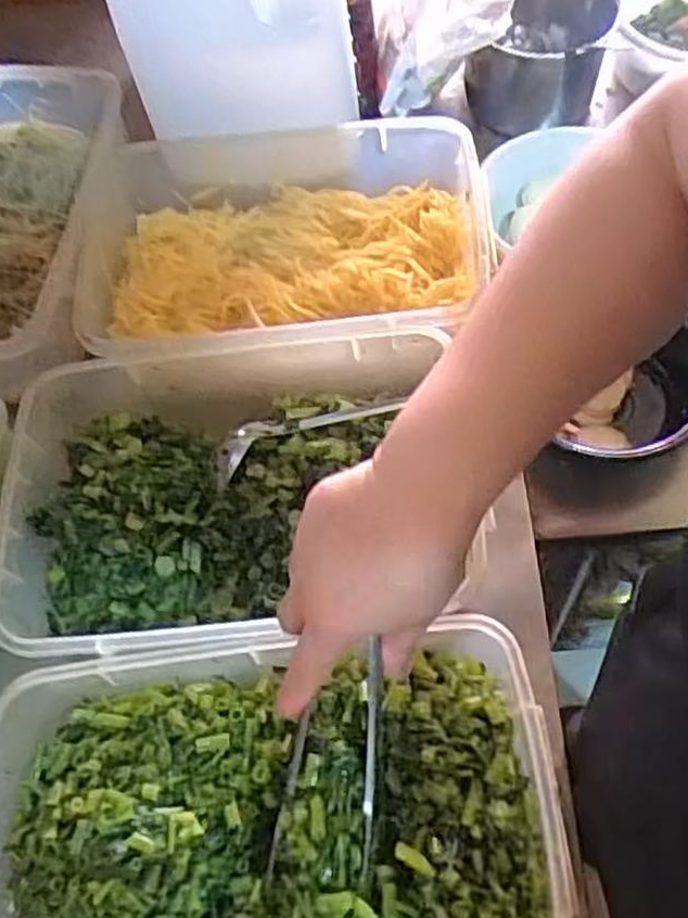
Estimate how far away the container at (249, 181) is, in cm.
65.9
